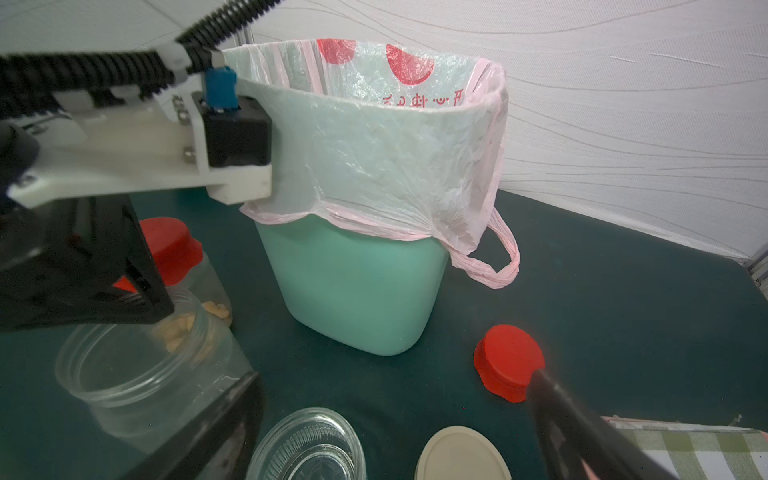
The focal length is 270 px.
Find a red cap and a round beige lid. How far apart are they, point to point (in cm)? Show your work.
Red cap: at (508, 354), depth: about 28.9 cm
Round beige lid: at (460, 455), depth: about 23.4 cm
Difference in the image plane: about 8.8 cm
Depth difference = 28.9 - 23.4 = 5.5 cm
Straight-line distance = sqrt(difference in the image plane^2 + depth difference^2) = sqrt(8.8^2 + 5.5^2) = 10.4 cm
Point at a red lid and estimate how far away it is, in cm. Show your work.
Position in the image: (177, 251)
Opposite edges: (162, 217), (186, 273)
Apparent size = sqrt((186 - 162)^2 + (273 - 217)^2) = 61 px
True size: about 5.8 cm
Depth = focal length * true size / apparent size = 270 * 5.8 / 61 = 25.7 cm
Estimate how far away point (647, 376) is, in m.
0.32
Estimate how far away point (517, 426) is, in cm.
27.2
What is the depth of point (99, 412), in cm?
16.0
